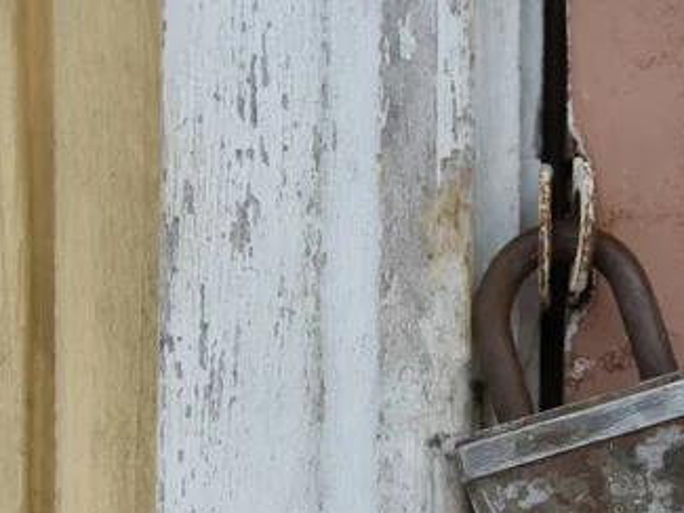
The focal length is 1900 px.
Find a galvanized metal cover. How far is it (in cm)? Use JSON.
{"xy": [598, 419], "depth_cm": 54.3}
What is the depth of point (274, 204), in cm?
57.6
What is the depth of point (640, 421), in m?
0.541
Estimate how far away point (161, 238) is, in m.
0.573
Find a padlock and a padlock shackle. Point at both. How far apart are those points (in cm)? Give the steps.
Padlock: pixel (609, 480), depth ≈ 54.5 cm
Padlock shackle: pixel (512, 282), depth ≈ 57.8 cm
Offset across the image ≈ 6.6 cm
Depth offset = 57.8 - 54.5 = 3.3 cm
Distance = √(offset across the image² + depth offset²) = √(6.6² + 3.3²) = 7.4 cm
